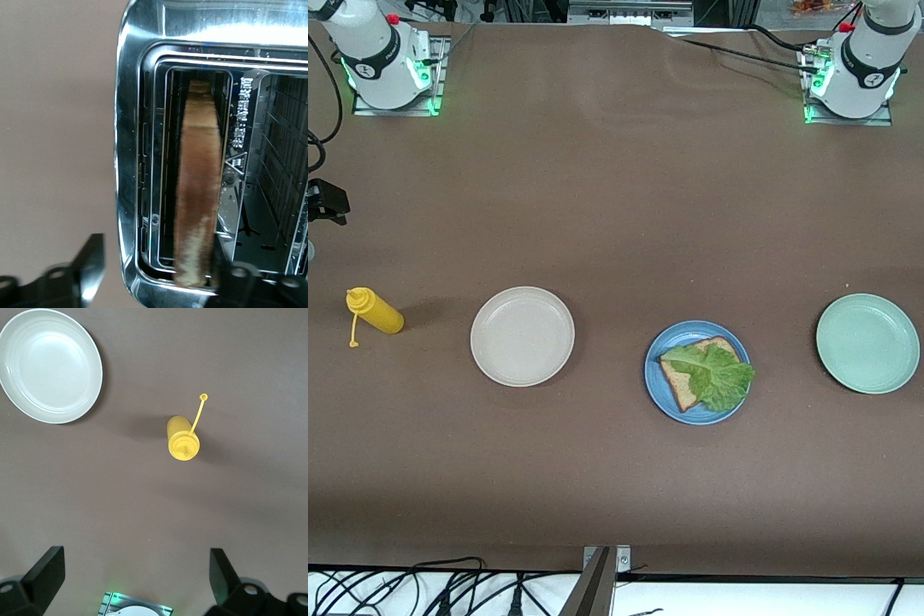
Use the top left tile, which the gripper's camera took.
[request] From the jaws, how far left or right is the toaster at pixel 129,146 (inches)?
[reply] I'd say 0.6 in left.
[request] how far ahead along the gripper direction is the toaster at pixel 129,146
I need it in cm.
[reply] Approx. 0.9 cm.
